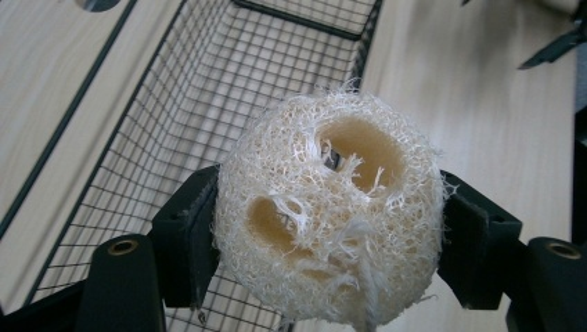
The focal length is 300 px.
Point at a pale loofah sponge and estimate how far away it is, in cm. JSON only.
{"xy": [328, 228], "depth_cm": 7.2}
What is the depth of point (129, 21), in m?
0.306
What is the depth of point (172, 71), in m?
0.293
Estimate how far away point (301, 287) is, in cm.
7.0
